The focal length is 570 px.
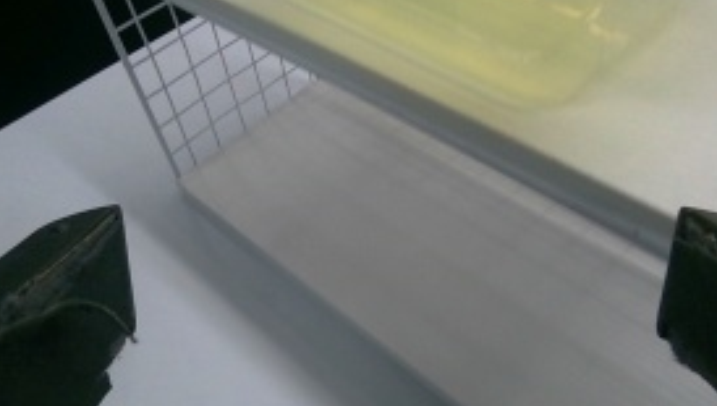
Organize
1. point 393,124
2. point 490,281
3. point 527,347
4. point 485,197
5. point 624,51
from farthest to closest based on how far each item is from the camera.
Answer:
point 393,124 > point 485,197 > point 490,281 > point 527,347 > point 624,51

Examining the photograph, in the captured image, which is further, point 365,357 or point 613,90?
point 365,357

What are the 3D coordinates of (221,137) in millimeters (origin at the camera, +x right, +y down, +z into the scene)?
(-113, -54, 463)

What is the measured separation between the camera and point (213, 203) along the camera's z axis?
0.404 m

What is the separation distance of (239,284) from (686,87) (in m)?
0.286

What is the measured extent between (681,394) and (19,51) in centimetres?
90.6

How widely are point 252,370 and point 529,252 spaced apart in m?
0.181

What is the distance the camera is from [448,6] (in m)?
0.175

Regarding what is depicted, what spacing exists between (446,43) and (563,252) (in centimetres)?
20.9

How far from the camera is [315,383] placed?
325 millimetres

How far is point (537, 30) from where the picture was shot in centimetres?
16.4

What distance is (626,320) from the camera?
0.317m

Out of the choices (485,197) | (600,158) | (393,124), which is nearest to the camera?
(600,158)

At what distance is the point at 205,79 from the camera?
0.518m

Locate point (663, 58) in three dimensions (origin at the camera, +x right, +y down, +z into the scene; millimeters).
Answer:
(90, -43, 169)

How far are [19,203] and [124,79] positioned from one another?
157mm

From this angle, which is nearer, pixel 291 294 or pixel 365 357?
pixel 365 357

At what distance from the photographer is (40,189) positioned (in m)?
0.448

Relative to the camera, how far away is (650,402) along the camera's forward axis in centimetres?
28.8

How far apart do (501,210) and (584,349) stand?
0.103 meters

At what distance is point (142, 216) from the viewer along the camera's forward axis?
420 mm

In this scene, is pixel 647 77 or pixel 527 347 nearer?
pixel 647 77

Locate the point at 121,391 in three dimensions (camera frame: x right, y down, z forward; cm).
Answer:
(-14.0, 11.2, 33.4)
